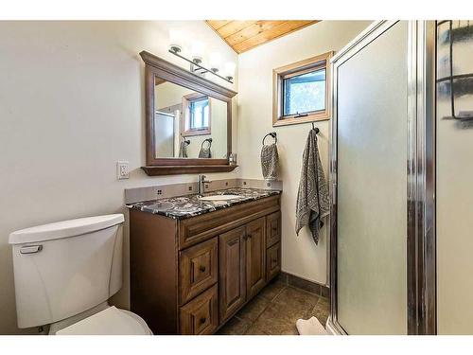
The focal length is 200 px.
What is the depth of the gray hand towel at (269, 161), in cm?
182.5
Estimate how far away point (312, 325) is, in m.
1.279
